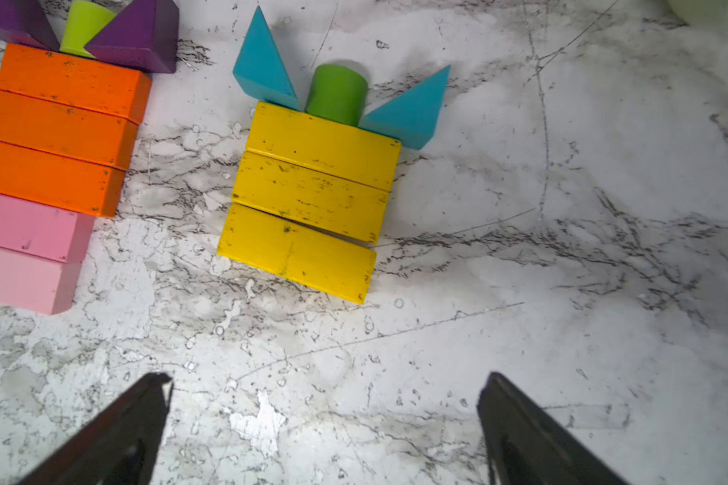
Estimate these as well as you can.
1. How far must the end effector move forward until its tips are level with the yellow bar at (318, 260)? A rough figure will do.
10 cm more.
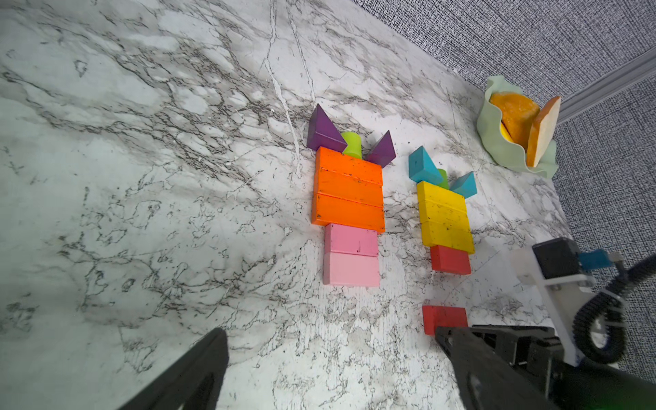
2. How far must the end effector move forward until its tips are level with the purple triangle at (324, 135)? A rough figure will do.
20 cm more.
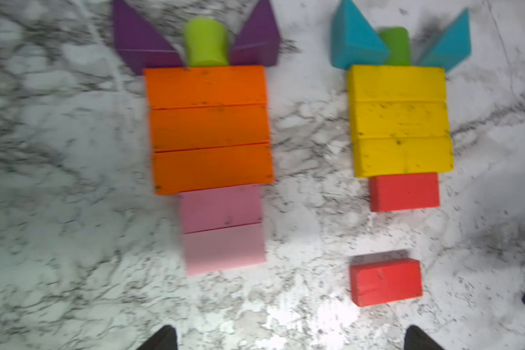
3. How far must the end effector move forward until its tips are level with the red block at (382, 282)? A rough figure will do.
8 cm more.
